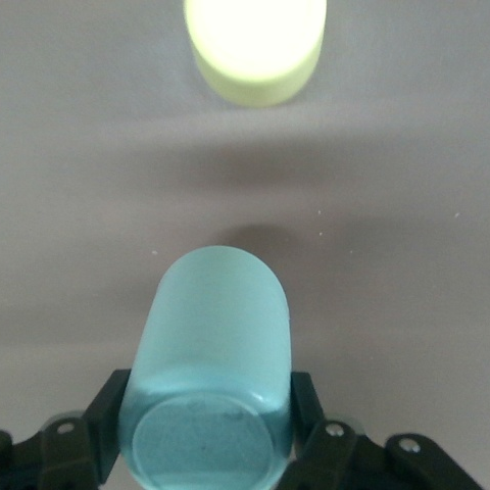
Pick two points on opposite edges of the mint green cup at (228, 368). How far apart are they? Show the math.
Physical span ≈ 5.6 cm
Edge pixels: (132, 368), (290, 368)
Span in pixels = 290 − 132 = 158 px
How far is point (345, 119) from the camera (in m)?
0.239
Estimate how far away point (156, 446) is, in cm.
12.3
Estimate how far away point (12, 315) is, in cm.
29.7
